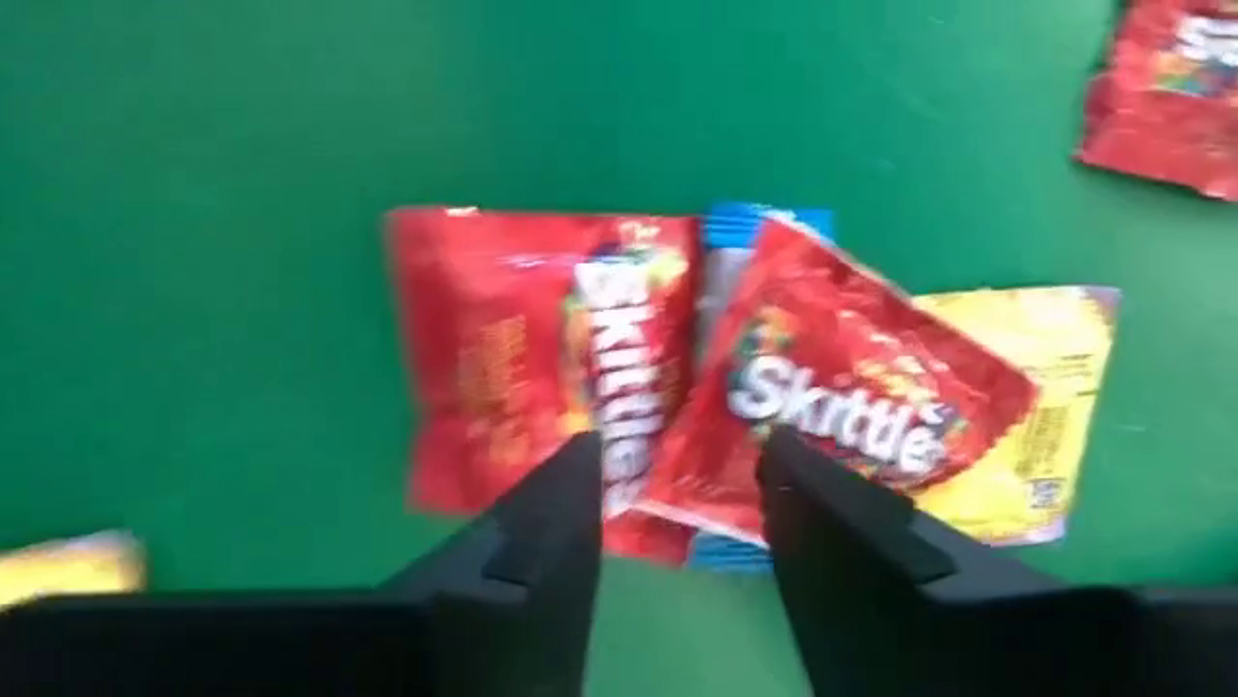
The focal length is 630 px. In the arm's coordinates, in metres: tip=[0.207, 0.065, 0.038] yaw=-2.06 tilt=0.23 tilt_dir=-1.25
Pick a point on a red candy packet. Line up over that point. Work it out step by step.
Red candy packet: pixel (832, 361)
Going straight down, the gripper lands at: (648, 397)
Gap right in the picture ≈ 0.041 m
Gap up in the picture ≈ 0.010 m
Picture right, in the arm's axes = (cos(yaw), sin(yaw)) = (cos(-2.06), sin(-2.06)) = (-0.470, -0.883)
Picture up, in the arm's axes = (-sin(yaw), cos(yaw)) = (0.883, -0.470)
Move = gap right · picture right + gap up · picture up = 0.041 · (-0.470, -0.883) + 0.010 · (0.883, -0.470) = (-0.010, -0.041) m
Target = tip + move = (0.207, 0.065) + (-0.010, -0.041) = (0.197, 0.024) m
Distance to move = √((-0.010)² + (-0.041)²) = 0.042 m
Lined up before the move (within 0.02 m)? 0.042 ≥ 0.02, so no
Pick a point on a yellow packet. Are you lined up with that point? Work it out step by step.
Yellow packet: pixel (1041, 326)
Going straight down, the gripper lands at: (648, 397)
Gap right in the picture ≈ 0.113 m
Gap up in the picture ≈ 0.013 m
Picture right, in the arm's axes = (cos(yaw), sin(yaw)) = (cos(-2.06), sin(-2.06)) = (-0.470, -0.883)
Picture up, in the arm's axes = (-sin(yaw), cos(yaw)) = (0.883, -0.470)
Move = gap right · picture right + gap up · picture up = 0.113 · (-0.470, -0.883) + 0.013 · (0.883, -0.470) = (-0.042, -0.106) m
Target = tip + move = (0.207, 0.065) + (-0.042, -0.106) = (0.165, -0.041) m
Distance to move = √((-0.042)² + (-0.106)²) = 0.114 m
Lined up (within 0.02 m)? 0.114 ≥ 0.02, so no
